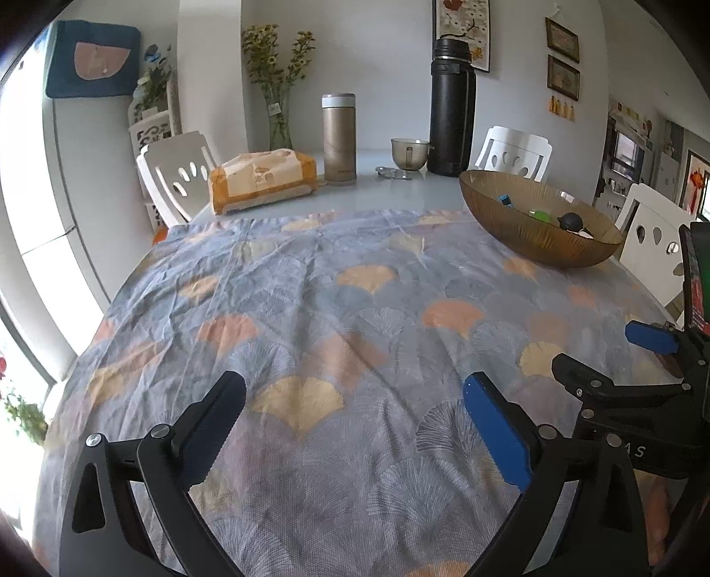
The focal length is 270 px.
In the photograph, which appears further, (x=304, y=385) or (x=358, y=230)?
(x=358, y=230)

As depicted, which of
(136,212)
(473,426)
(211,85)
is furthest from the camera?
(136,212)

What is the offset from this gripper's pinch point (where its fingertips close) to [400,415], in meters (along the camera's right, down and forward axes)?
(0.030, 0.038, 0.024)

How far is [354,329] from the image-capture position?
0.699ft

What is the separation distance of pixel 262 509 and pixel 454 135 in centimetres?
74.8

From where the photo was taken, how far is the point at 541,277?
0.272m

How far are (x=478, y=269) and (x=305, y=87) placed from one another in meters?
0.955

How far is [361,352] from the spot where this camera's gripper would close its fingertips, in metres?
0.065

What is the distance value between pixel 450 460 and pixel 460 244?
266 millimetres

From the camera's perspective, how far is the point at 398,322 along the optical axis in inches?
8.69

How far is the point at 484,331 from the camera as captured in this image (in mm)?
209

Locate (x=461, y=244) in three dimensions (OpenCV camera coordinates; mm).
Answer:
(139, -66, 325)

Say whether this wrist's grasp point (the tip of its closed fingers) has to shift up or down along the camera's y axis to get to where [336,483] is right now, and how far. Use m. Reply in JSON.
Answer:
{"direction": "down", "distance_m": 0.064}

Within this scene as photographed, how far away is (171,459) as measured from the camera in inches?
2.17

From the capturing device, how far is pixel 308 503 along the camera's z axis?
111mm

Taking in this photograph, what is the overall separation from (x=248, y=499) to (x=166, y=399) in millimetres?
96

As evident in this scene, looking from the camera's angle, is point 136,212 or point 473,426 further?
point 136,212

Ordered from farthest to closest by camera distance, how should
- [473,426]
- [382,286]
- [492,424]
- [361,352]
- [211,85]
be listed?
[211,85], [382,286], [361,352], [473,426], [492,424]

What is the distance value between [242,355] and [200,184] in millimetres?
696

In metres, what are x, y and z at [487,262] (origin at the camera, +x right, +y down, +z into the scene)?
(0.160, -0.041, 0.295)

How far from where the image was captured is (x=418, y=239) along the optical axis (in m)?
0.335

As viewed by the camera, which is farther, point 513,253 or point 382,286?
point 513,253

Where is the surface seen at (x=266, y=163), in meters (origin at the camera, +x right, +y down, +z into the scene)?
(-0.153, -0.238, 0.430)

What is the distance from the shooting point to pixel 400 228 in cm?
35.5

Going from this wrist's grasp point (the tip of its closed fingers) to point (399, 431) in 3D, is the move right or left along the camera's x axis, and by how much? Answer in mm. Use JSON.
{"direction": "right", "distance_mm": 28}

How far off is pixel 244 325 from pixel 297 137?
0.961 metres

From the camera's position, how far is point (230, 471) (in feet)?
0.392
